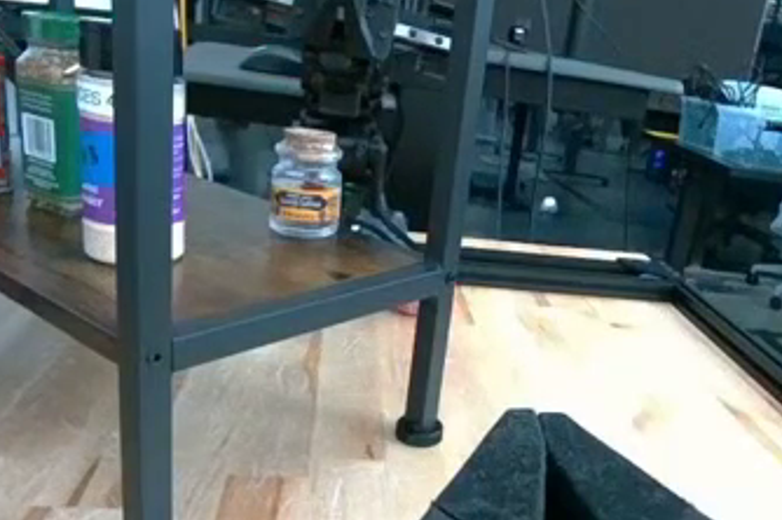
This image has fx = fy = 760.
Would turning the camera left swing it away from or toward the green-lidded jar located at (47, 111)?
toward
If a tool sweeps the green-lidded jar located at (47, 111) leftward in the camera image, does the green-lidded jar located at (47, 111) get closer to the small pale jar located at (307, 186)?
no
